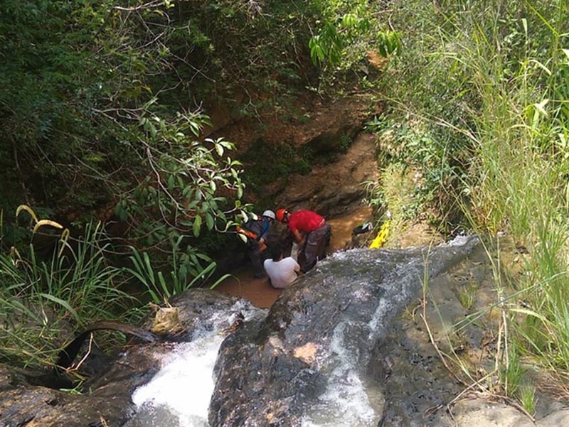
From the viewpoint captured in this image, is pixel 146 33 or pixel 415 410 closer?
pixel 415 410

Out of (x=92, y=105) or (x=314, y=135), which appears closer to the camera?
(x=92, y=105)

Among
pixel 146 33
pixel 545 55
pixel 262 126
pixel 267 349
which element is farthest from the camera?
pixel 262 126

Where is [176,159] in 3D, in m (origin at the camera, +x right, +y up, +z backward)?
(-0.81, 0.41, -3.79)

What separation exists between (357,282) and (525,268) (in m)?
1.13

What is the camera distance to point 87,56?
11.8 feet

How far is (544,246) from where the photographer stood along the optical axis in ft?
6.71

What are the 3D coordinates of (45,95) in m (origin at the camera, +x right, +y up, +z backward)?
(-1.50, 0.74, -3.17)

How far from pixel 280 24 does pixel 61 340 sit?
5.42 meters

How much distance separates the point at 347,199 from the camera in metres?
7.82

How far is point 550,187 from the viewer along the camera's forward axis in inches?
103

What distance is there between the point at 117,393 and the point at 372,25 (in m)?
4.86

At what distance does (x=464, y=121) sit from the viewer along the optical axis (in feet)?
13.2

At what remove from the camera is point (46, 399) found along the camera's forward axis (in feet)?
8.09

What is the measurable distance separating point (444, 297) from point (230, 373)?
1275mm

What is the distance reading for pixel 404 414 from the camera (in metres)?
2.11

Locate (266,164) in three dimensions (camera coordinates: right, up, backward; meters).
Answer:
(-0.28, 0.76, -7.79)

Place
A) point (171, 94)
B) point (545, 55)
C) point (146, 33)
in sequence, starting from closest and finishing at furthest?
point (545, 55) < point (146, 33) < point (171, 94)

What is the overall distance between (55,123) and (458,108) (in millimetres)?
3214

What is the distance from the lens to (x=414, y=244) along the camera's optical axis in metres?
5.02

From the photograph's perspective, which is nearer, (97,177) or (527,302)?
(527,302)

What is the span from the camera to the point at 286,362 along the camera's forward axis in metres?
2.63

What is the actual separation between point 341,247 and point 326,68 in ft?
10.5
